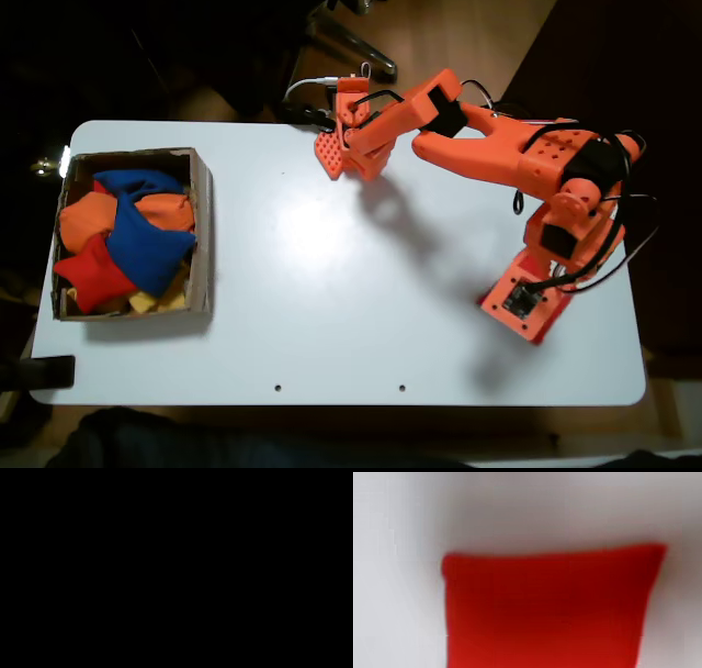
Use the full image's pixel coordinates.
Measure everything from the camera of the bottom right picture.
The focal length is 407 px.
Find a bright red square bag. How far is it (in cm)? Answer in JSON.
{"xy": [546, 652], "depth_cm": 22.2}
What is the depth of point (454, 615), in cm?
23.7
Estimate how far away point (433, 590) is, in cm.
24.0
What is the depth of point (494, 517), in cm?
21.1
